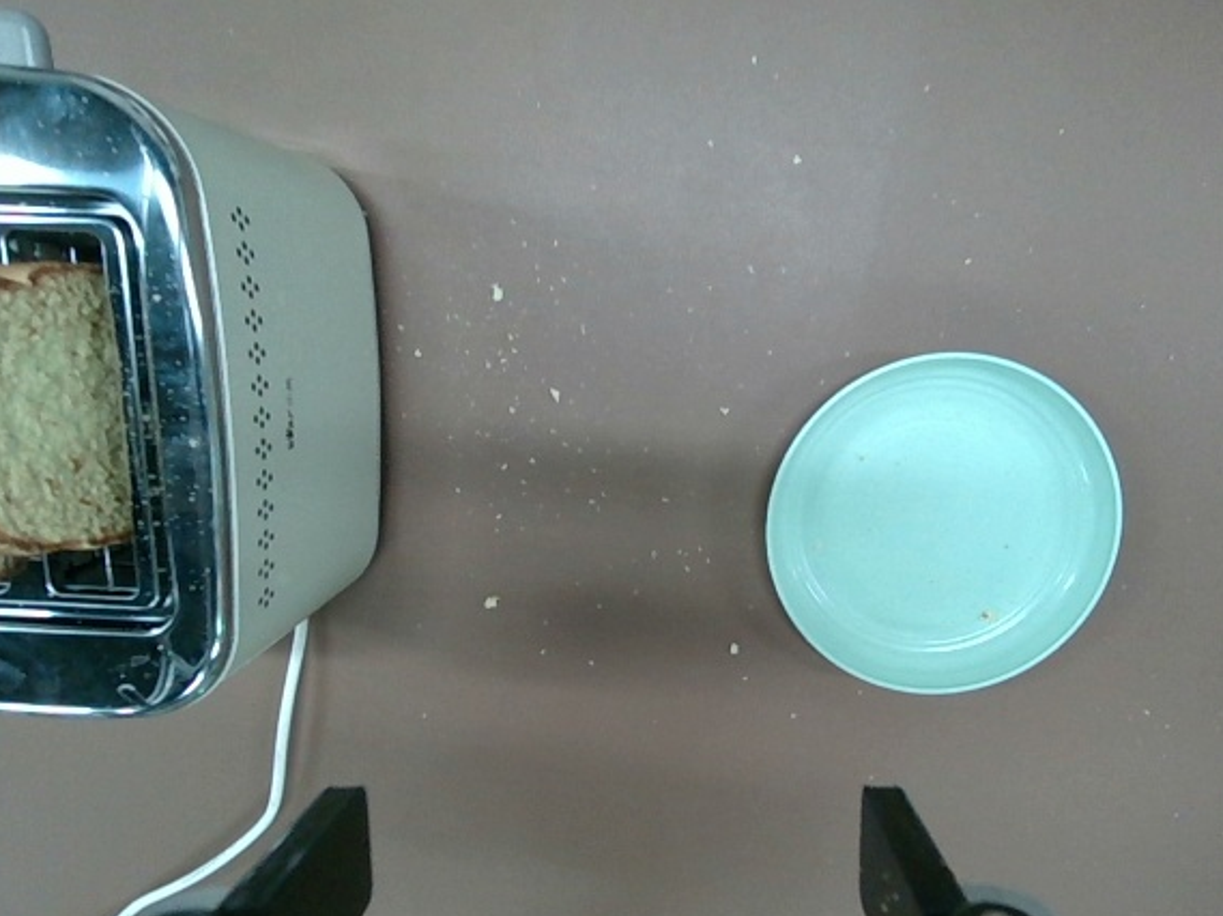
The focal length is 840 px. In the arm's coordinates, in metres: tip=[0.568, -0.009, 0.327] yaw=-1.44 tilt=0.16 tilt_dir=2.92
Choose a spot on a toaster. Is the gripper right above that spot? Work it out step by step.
Toaster: pixel (226, 241)
Spot straight below the gripper: (684, 460)
Gap right in the picture ~ -0.168 m
Gap up in the picture ~ 0.119 m
Picture right, in the arm's axes = (cos(yaw), sin(yaw)) = (cos(-1.44), sin(-1.44)) = (0.130, -0.991)
Picture up, in the arm's axes = (-sin(yaw), cos(yaw)) = (0.991, 0.130)
Move = gap right * picture right + gap up * picture up = -0.168 * (0.130, -0.991) + 0.119 * (0.991, 0.130) = (0.096, 0.182) m
Goal = tip + move = (0.568, -0.009) + (0.096, 0.182) = (0.664, 0.173) m
Length of the move = sqrt(0.096**2 + 0.182**2) = 0.206 m
Lined up (within 0.02 m)? 0.206 >= 0.02, so no
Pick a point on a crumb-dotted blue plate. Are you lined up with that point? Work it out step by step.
Crumb-dotted blue plate: pixel (944, 534)
Spot straight below the gripper: (684, 460)
Gap right in the picture ~ 0.153 m
Gap up in the picture ~ -0.044 m
Picture right, in the arm's axes = (cos(yaw), sin(yaw)) = (cos(-1.44), sin(-1.44)) = (0.130, -0.991)
Picture up, in the arm's axes = (-sin(yaw), cos(yaw)) = (0.991, 0.130)
Move = gap right * picture right + gap up * picture up = 0.153 * (0.130, -0.991) + (-0.044) * (0.991, 0.130) = (-0.024, -0.157) m
Goal = tip + move = (0.568, -0.009) + (-0.024, -0.157) = (0.544, -0.166) m
Length of the move = sqrt((-0.024)**2 + (-0.157)**2) = 0.159 m
Lined up (within 0.02 m)? 0.159 >= 0.02, so no
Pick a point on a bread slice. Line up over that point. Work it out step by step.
Bread slice: pixel (54, 491)
Spot straight below the gripper: (684, 460)
Gap right in the picture ~ -0.224 m
Gap up in the picture ~ 0.030 m (measured parallel to the ground, though from here the point appears below the landing spot)
Picture right, in the arm's axes = (cos(yaw), sin(yaw)) = (cos(-1.44), sin(-1.44)) = (0.130, -0.991)
Picture up, in the arm's axes = (-sin(yaw), cos(yaw)) = (0.991, 0.130)
Move = gap right * picture right + gap up * picture up = -0.224 * (0.130, -0.991) + 0.030 * (0.991, 0.130) = (0.001, 0.226) m
Goal = tip + move = (0.568, -0.009) + (0.001, 0.226) = (0.569, 0.217) m
Length of the move = sqrt(0.001**2 + 0.226**2) = 0.226 m
Lined up before the move (within 0.02 m)? 0.226 >= 0.02, so no
